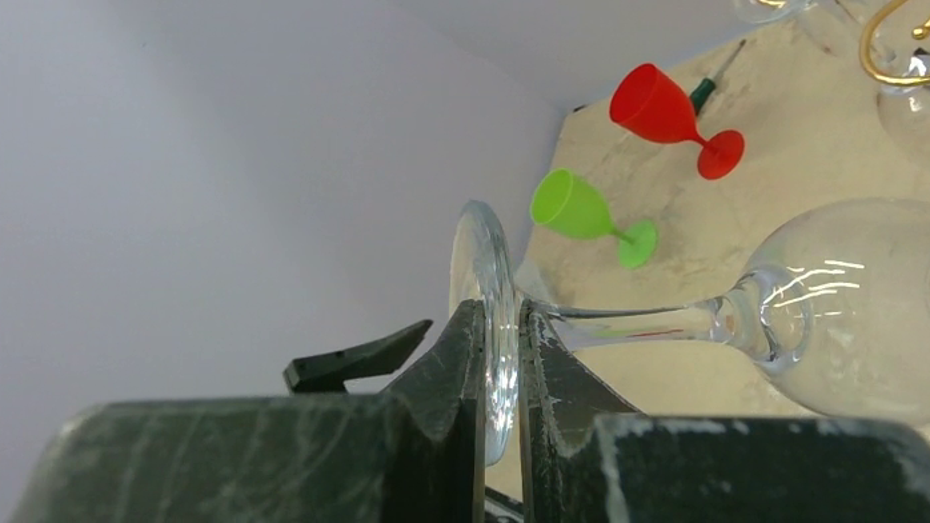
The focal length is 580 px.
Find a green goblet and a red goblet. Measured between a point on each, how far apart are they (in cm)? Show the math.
Green goblet: pixel (566, 206), depth ≈ 72.9 cm
Red goblet: pixel (649, 110), depth ≈ 68.1 cm
Offset across the image ≈ 14.6 cm
Depth offset = 72.9 - 68.1 = 4.8 cm
Total distance = √(offset across the image² + depth offset²) = √(14.6² + 4.8²) = 15.4 cm
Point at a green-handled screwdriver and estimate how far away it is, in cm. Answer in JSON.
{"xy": [708, 86], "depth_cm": 84.2}
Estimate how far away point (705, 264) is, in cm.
71.9
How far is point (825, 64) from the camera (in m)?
0.70
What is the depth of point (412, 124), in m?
1.02
